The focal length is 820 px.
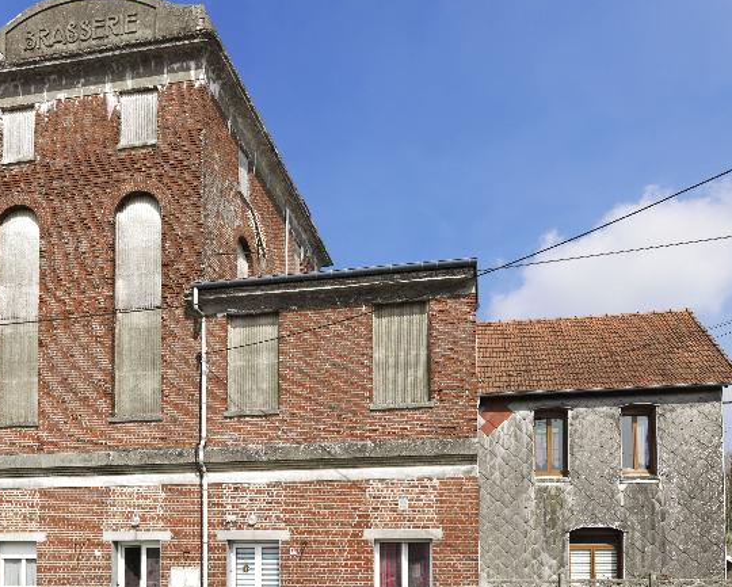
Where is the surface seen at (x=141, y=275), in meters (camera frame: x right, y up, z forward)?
(-5.03, 0.39, 18.19)

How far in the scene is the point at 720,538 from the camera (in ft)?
64.5

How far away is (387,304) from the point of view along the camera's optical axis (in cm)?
1711

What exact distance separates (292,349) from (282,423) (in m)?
1.58

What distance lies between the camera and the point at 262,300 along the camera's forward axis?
17.5m

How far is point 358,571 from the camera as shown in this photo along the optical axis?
52.8 ft

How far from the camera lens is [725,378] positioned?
65.4 feet

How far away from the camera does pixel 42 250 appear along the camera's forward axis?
60.9 feet

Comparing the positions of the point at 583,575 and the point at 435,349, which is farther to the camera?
the point at 583,575

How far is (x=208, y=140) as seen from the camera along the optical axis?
18.5 m

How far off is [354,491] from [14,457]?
302 inches

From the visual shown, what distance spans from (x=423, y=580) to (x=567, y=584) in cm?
278

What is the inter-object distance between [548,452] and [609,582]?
5623mm

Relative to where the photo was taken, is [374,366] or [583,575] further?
[583,575]

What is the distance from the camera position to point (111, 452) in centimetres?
1734

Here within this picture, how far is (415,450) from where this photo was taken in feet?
53.2

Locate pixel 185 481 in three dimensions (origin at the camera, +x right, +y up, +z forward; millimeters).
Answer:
(-3811, -3968, 16989)

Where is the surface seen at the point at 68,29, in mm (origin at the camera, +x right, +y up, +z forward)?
(-6939, 6154, 19004)

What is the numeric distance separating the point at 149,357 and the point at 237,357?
204 cm

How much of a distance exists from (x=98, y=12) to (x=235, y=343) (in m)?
8.41

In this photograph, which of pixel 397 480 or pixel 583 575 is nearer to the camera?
pixel 397 480
